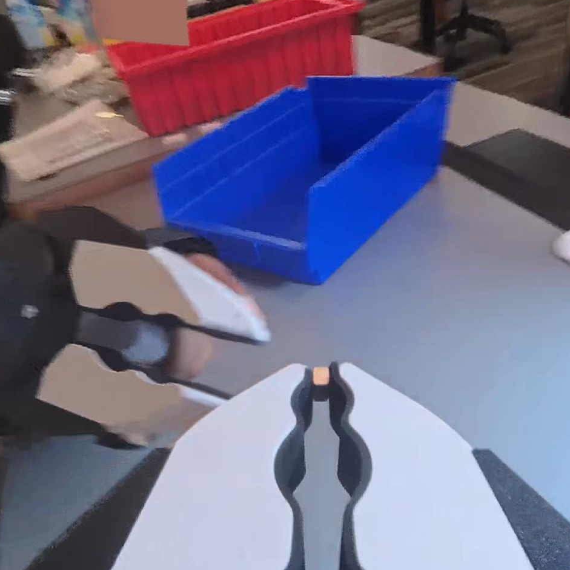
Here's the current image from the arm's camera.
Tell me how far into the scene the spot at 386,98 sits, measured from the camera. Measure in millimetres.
About 665mm from the camera.
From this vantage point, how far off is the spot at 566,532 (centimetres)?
Around 6.7cm.
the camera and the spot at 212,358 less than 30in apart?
Yes
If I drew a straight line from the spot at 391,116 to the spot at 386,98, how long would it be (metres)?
Estimated: 0.021m.
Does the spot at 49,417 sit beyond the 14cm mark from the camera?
Yes
